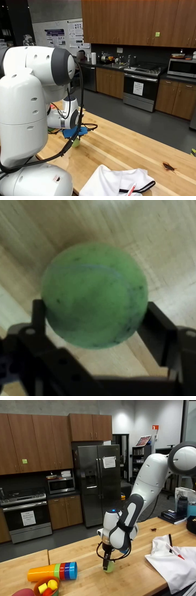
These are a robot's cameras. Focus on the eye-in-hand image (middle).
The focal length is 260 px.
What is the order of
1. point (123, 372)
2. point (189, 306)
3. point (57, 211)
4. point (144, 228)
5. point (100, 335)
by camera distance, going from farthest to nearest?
point (123, 372), point (189, 306), point (144, 228), point (57, 211), point (100, 335)

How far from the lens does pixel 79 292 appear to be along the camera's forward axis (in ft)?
0.478

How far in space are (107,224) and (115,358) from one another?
130 millimetres

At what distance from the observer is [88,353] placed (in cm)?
25.0

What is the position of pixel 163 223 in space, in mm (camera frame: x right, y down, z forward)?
(46, -55, 201)

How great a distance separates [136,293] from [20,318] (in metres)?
0.111

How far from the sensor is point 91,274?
0.146 m

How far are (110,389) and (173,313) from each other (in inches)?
6.53

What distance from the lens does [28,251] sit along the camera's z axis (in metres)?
0.189

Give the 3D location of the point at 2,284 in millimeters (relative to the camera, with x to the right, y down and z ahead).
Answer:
(-75, -10, 198)

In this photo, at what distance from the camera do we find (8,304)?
0.208m

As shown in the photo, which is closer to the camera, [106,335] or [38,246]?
[106,335]

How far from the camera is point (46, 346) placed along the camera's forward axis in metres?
0.107

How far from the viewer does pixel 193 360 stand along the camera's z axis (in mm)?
105

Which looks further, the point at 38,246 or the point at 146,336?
the point at 38,246

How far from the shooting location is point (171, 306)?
24.1 cm

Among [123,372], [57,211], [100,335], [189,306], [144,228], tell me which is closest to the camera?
[100,335]

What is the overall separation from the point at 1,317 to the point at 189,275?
0.520 feet

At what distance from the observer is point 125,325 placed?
15.3 centimetres

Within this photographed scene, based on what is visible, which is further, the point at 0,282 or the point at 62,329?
the point at 0,282

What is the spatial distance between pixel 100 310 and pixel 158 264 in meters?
0.091

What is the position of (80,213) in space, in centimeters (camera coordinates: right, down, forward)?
(-1.3, -6.0, 18.5)

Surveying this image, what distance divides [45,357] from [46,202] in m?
0.121
